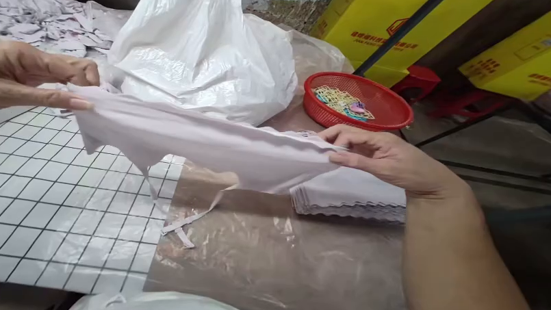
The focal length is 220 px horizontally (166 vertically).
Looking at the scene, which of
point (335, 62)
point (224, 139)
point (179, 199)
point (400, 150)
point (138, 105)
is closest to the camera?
point (138, 105)

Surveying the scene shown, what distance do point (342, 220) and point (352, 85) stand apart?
0.72 m

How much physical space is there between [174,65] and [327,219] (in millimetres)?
510

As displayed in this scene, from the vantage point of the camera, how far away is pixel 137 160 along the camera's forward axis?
27.1cm

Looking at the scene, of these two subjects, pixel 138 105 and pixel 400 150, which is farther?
pixel 400 150

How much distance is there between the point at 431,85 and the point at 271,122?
87.61 inches

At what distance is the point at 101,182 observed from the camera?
1.172 feet

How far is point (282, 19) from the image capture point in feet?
5.46

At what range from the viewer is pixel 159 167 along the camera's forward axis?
42.2 centimetres

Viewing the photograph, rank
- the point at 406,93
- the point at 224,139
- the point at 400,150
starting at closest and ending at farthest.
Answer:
the point at 224,139 < the point at 400,150 < the point at 406,93

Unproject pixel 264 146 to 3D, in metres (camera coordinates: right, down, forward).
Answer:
(-0.013, -0.012, 0.235)

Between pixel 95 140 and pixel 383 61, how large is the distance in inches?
76.92

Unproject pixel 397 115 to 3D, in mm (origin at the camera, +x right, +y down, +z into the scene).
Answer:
(352, -162, 759)

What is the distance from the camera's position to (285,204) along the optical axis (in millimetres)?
490

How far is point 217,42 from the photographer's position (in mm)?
375

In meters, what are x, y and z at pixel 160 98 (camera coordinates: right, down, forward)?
(-0.219, -0.144, 0.369)

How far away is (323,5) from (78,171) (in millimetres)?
2124

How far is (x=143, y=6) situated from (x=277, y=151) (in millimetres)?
369

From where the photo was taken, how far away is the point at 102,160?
38.2 centimetres

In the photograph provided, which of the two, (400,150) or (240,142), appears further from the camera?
(400,150)

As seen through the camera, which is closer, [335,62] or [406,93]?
[335,62]

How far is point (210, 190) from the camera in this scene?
440 millimetres

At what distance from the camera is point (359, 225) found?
0.54 meters
